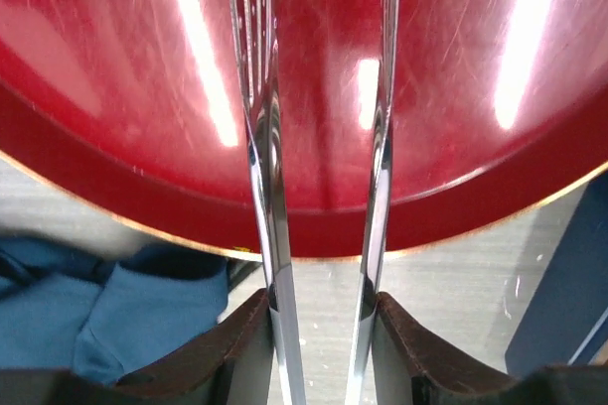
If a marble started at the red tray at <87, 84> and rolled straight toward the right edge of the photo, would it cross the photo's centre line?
Yes.
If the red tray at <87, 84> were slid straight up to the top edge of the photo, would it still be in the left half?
Yes.
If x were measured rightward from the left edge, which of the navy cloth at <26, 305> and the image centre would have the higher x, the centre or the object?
The centre.
